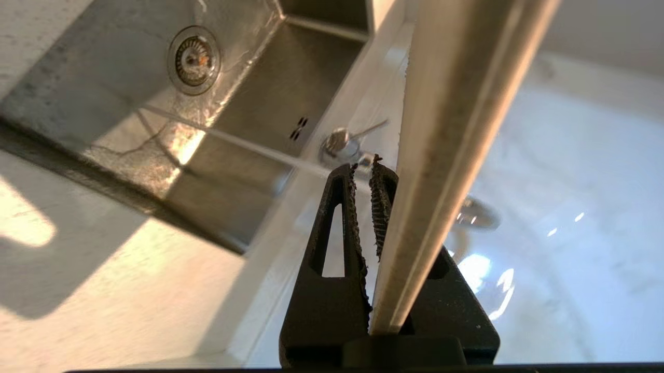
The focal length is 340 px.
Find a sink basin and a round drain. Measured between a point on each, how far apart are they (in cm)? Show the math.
Sink basin: pixel (192, 179), depth ~ 57.8 cm
Round drain: pixel (194, 56), depth ~ 52.5 cm
Gap across the image ~ 19.4 cm
Depth gap = 57.8 - 52.5 = 5.3 cm
Total distance = sqrt(gap across the image**2 + depth gap**2) = sqrt(19.4**2 + 5.3**2) = 20.1 cm
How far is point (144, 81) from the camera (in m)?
0.469
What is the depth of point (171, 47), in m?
0.486
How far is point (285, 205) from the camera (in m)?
0.558
